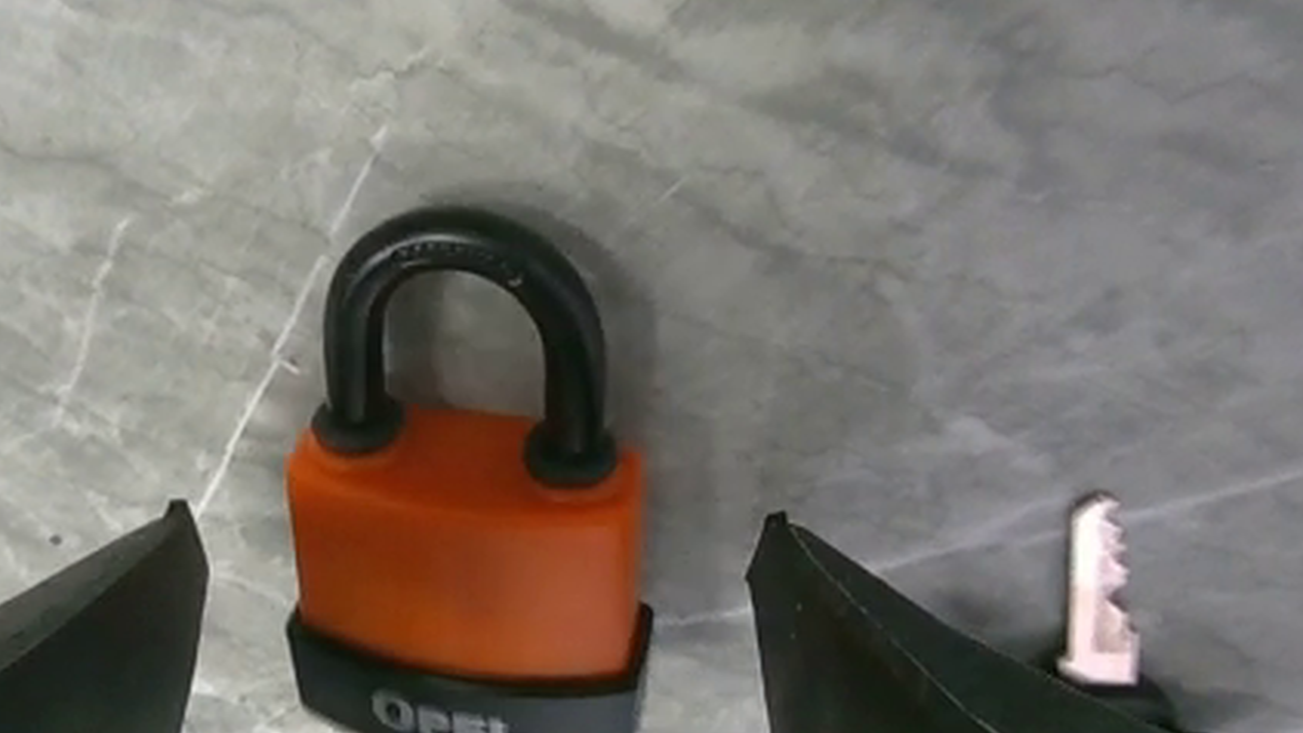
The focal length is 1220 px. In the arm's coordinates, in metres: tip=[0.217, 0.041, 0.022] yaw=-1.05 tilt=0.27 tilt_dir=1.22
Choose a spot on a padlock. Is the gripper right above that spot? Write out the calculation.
Padlock: pixel (469, 626)
Going straight down, the gripper lands at: (471, 547)
Gap right in the image ≈ 0.002 m
Gap up in the image ≈ -0.002 m
Image right, in the arm's axes = (cos(yaw), sin(yaw)) = (cos(-1.05), sin(-1.05)) = (0.498, -0.867)
Image up, in the arm's axes = (-sin(yaw), cos(yaw)) = (0.867, 0.498)
Move = gap right × image right + gap up × image up = 0.002 × (0.498, -0.867) + (-0.002) × (0.867, 0.498) = (-0.001, -0.003) m
Goal = tip + move = (0.217, 0.041) + (-0.001, -0.003) = (0.216, 0.038) m
Distance to move = √((-0.001)² + (-0.003)²) = 0.003 m
Lined up (within 0.02 m)? 0.003 < 0.02, so yes
